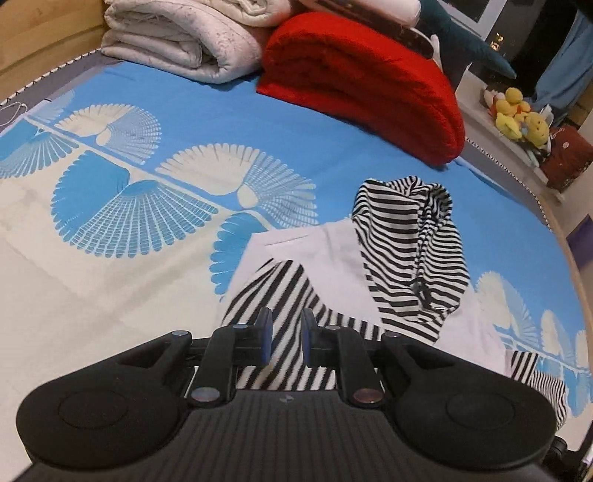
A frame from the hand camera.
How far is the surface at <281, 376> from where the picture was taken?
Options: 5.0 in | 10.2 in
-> 10.2 in
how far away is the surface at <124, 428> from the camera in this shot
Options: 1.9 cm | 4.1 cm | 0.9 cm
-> 4.1 cm
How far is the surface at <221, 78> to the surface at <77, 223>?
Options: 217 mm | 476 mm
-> 476 mm
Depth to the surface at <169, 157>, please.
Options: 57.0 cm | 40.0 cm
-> 40.0 cm
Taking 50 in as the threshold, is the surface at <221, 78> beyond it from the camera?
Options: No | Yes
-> No
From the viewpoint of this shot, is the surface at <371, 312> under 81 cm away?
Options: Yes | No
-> Yes
